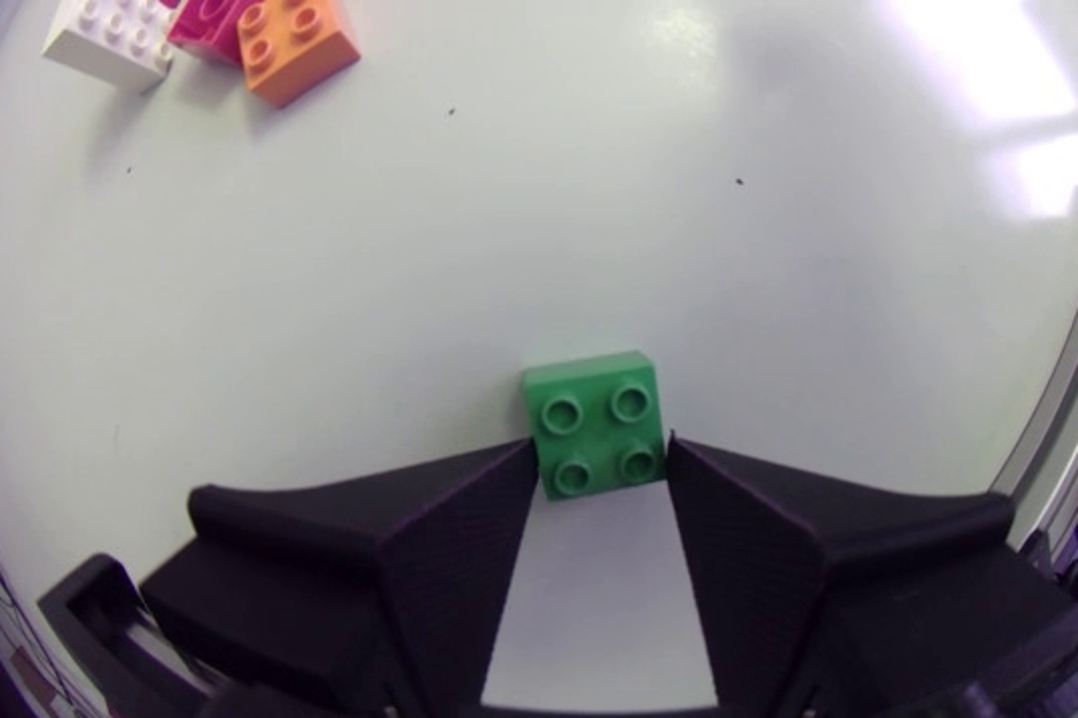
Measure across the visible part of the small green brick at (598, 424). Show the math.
Physical span ≈ 3.0 cm
Edges: (533, 436), (657, 414)
Apparent span = √((657 − 533)² + (436 − 414)²) = 126 px
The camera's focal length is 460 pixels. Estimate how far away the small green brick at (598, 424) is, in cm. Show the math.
Distance = focal length × physical span / apparent span = 460 × 3.0 / 126 = 11.0 cm
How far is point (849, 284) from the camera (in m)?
0.13
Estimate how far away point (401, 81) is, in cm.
10.9
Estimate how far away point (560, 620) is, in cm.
13.3
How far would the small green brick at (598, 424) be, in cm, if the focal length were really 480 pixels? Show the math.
Distance = focal length × physical span / apparent span = 480 × 3.0 / 126 = 11.4 cm
